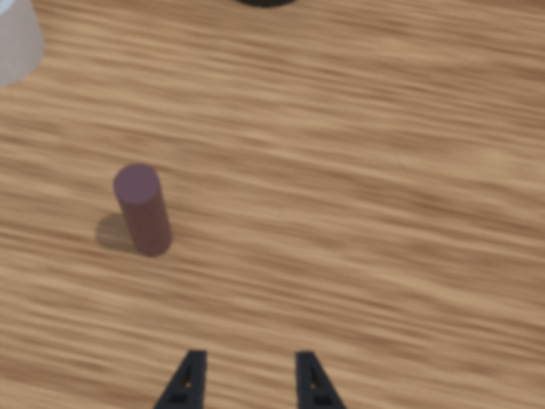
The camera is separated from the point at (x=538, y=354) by 12.3 in.
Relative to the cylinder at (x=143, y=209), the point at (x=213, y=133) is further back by 3.0 in.
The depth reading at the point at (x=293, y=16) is 15.3 in.
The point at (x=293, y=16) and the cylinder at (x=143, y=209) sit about 6.5 in from each other.
